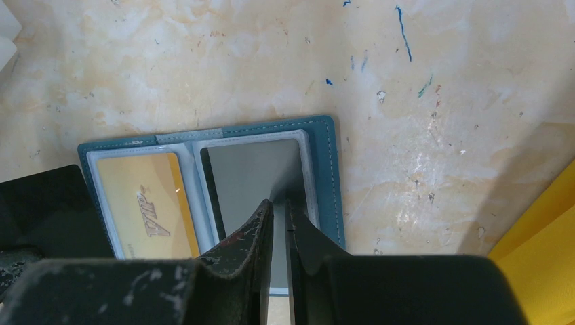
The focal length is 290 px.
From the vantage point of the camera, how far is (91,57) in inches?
6.58

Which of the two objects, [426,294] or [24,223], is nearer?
[426,294]

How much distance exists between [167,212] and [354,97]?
0.125 metres

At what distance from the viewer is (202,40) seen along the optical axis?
5.93 inches

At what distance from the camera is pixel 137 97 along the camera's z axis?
0.167 m

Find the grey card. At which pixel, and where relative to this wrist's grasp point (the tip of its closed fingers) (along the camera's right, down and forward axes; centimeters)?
(251, 169), offset (-1.6, -1.8, 0.8)

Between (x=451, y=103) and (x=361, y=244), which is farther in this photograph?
(x=361, y=244)

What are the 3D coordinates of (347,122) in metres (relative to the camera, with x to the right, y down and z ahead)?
(0.030, -0.021, 0.146)

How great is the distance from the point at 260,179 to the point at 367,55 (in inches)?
3.20

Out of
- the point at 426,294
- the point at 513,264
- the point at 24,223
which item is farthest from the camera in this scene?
the point at 24,223

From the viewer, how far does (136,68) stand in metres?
0.163

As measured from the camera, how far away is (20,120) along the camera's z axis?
191 mm

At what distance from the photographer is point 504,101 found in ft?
0.421

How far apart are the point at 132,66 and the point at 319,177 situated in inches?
4.76

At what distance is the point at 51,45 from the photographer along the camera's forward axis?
171mm

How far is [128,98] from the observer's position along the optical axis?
0.169 m

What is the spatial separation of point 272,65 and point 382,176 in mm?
78

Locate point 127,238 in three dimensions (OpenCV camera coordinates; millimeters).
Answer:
(-102, 48, 186)
